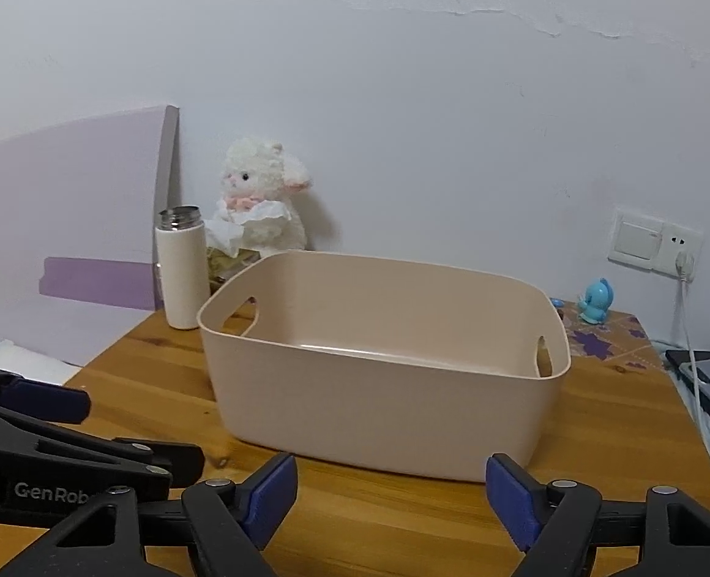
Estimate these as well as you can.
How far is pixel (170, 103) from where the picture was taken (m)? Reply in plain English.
About 0.774 m from the camera.

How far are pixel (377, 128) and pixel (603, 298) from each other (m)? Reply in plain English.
Straight line: 0.442 m.

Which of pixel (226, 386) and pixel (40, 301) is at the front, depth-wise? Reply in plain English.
pixel (226, 386)

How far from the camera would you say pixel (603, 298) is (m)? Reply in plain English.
Roughly 0.619 m.

